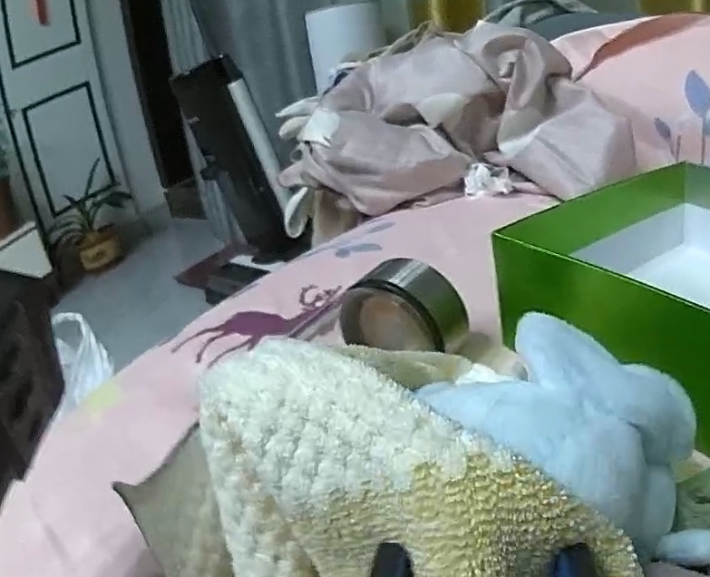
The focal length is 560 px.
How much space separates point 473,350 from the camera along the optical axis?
1.017 ft

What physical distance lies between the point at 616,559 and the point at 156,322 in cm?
154.5

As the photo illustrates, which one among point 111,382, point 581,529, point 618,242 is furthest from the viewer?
point 111,382

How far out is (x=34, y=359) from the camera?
157 mm

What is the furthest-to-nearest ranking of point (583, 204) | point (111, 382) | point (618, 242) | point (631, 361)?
1. point (111, 382)
2. point (618, 242)
3. point (583, 204)
4. point (631, 361)

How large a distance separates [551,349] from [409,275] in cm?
13.8

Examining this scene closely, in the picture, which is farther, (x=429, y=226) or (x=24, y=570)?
(x=429, y=226)

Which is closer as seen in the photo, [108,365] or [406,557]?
[406,557]

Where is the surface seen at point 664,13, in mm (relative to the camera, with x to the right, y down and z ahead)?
(485, -513, 784)

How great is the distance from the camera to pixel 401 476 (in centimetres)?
10.3

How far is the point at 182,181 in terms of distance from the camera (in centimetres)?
241.2

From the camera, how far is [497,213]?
19.20 inches

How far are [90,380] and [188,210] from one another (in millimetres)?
1749

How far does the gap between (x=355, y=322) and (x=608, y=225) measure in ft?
0.56

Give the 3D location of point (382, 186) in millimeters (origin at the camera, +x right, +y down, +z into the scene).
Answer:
(23, -98, 534)

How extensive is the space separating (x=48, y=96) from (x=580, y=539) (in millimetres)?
2395

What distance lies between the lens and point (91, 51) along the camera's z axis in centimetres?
201.4

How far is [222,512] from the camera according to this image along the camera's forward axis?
0.13 m

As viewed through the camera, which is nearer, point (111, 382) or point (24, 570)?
point (24, 570)

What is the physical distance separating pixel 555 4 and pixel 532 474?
72.9 centimetres

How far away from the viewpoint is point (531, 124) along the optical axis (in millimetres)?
516

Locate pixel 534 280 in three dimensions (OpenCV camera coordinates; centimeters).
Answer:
(8.7, -0.5, 26.5)

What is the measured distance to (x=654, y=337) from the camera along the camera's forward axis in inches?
8.15
